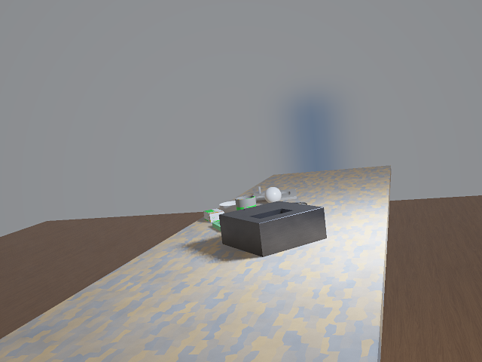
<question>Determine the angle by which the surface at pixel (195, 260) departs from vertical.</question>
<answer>90°</answer>
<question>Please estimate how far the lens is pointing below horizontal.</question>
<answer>7°</answer>
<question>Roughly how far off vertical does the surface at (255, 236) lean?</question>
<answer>0°</answer>
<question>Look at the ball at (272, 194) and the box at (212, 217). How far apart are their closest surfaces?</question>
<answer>19.2 cm</answer>
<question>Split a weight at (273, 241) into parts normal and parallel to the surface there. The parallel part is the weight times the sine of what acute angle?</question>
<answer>90°</answer>
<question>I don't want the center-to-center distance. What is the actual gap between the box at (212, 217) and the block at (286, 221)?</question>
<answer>24.7 cm</answer>
